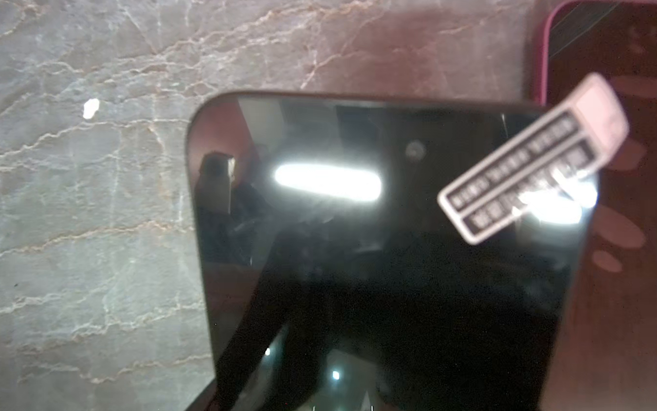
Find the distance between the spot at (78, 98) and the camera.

12.9 centimeters

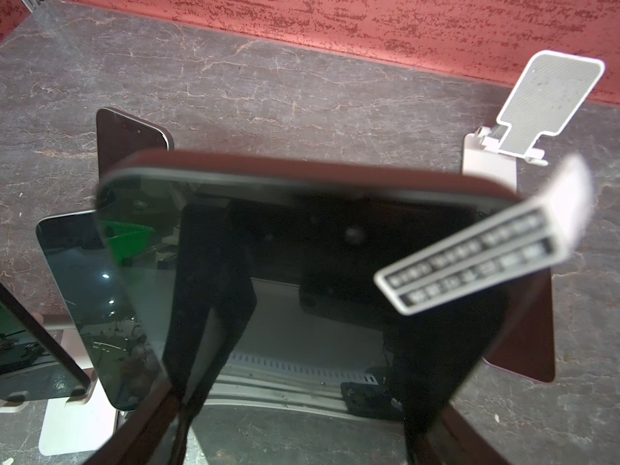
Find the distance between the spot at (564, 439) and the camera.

26.6 centimeters

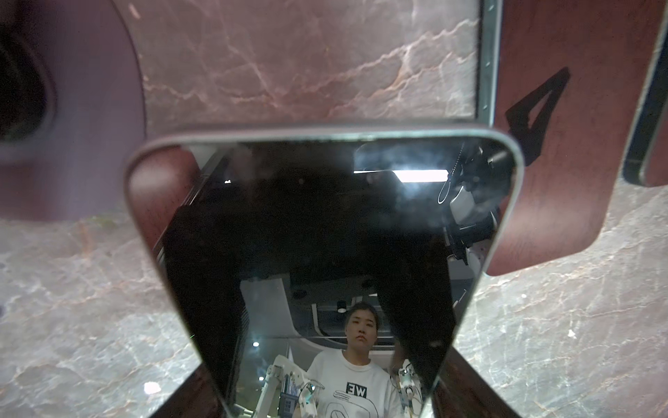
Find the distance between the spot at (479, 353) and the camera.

15.1 centimeters

